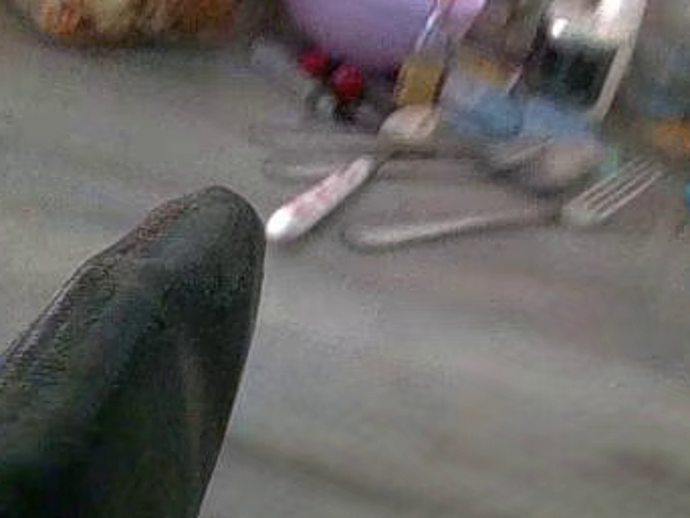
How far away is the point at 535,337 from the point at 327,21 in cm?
24.4

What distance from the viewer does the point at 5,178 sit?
327 mm

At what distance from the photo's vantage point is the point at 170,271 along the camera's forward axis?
0.079 meters

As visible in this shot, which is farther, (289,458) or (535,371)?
(535,371)

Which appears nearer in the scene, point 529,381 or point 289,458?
point 289,458

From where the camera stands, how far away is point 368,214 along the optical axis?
0.369 m

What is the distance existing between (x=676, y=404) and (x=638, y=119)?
1.052 feet

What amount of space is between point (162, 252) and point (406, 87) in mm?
391

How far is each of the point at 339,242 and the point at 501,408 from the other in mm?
103

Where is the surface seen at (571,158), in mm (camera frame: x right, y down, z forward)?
(130, -58, 454)

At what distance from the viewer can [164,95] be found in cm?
41.7

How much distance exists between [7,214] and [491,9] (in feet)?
1.301

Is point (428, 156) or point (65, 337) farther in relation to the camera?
point (428, 156)

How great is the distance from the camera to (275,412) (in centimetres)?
25.5

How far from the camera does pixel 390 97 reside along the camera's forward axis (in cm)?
47.0

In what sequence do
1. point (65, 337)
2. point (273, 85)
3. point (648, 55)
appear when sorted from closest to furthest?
point (65, 337), point (273, 85), point (648, 55)

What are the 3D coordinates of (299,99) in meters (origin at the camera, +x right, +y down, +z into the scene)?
(-0.025, -0.088, 0.450)

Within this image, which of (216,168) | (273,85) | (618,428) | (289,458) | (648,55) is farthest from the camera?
(648,55)

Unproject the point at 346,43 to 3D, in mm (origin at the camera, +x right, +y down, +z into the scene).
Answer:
(0, -128, 478)

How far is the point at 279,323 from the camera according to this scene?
0.961ft

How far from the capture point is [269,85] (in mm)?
458

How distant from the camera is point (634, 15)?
545 millimetres
